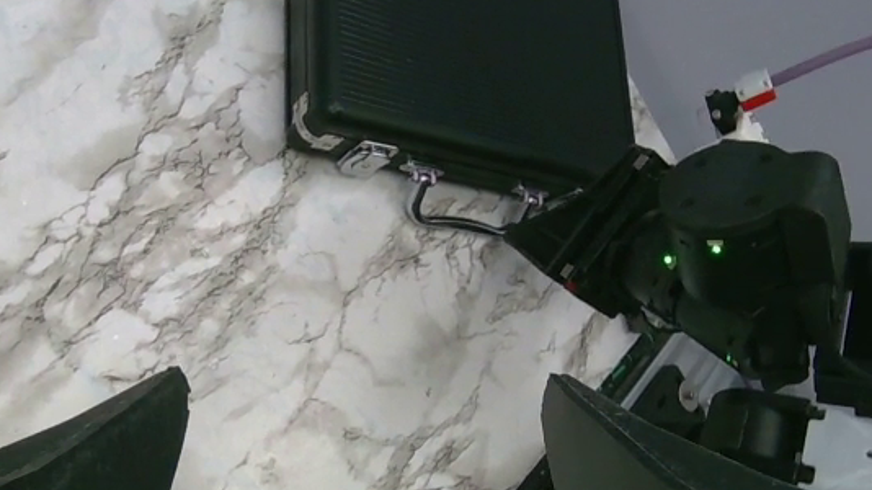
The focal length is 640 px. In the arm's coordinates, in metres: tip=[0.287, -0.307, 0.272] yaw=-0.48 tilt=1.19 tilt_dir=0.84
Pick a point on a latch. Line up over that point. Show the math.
Latch: pixel (368, 157)
Spot straight below the gripper: (144, 438)
Gap right in the image ≈ 0.116 m
Gap up in the image ≈ 0.183 m
Image right, in the arm's axes = (cos(yaw), sin(yaw)) = (cos(-0.48), sin(-0.48)) = (0.887, -0.462)
Image up, in the arm's axes = (-sin(yaw), cos(yaw)) = (0.462, 0.887)
Move = gap right × image right + gap up × image up = 0.116 × (0.887, -0.462) + 0.183 × (0.462, 0.887) = (0.187, 0.109) m
New position = tip + move = (0.287, -0.307) + (0.187, 0.109) = (0.474, -0.198) m
Distance to move = √(0.187² + 0.109²) = 0.216 m
Lined up to begin with (within 0.02 m)? 0.216 ≥ 0.02, so no
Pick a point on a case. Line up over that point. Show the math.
Case: pixel (453, 41)
Spot straight below the gripper: (144, 438)
Gap right in the image ≈ 0.169 m
Gap up in the image ≈ 0.275 m
Image right, in the arm's axes = (cos(yaw), sin(yaw)) = (cos(-0.48), sin(-0.48)) = (0.887, -0.462)
Image up, in the arm's axes = (-sin(yaw), cos(yaw)) = (0.462, 0.887)
Move = gap right × image right + gap up × image up = 0.169 × (0.887, -0.462) + 0.275 × (0.462, 0.887) = (0.277, 0.166) m
New position = tip + move = (0.287, -0.307) + (0.277, 0.166) = (0.564, -0.141) m
Distance to move = √(0.277² + 0.166²) = 0.323 m
Lined up to begin with (within 0.02 m)? 0.323 ≥ 0.02, so no
